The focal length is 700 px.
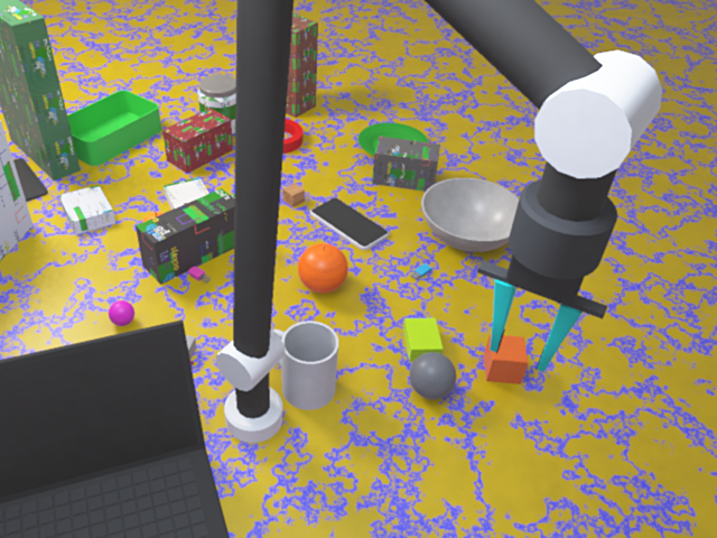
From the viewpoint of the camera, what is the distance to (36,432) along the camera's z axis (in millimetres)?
814

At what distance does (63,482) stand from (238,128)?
52.3 centimetres

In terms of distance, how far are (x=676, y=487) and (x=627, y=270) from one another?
43.2cm

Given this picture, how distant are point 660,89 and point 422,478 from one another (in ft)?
2.009

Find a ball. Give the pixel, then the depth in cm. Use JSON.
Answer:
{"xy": [433, 376], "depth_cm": 97.1}

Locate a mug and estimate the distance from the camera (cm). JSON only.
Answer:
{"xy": [309, 377], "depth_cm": 93.6}

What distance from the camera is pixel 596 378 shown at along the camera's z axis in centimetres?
106.7

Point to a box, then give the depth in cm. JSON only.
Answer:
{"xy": [406, 164], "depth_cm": 136.3}

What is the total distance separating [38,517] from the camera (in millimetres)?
823

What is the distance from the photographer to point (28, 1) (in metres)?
1.977

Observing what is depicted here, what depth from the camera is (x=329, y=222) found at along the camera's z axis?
1291mm

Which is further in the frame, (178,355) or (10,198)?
(10,198)

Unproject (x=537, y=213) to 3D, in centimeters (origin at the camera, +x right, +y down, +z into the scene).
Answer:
(12.4, -3.9, 49.1)

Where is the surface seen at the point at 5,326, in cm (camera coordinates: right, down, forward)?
(-54.9, 9.0, 105.8)

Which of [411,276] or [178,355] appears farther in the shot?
[411,276]

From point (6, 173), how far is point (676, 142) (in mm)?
1383

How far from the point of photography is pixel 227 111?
1.462m

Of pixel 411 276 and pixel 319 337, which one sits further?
pixel 411 276

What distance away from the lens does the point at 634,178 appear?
4.858 ft

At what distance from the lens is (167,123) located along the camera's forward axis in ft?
5.013
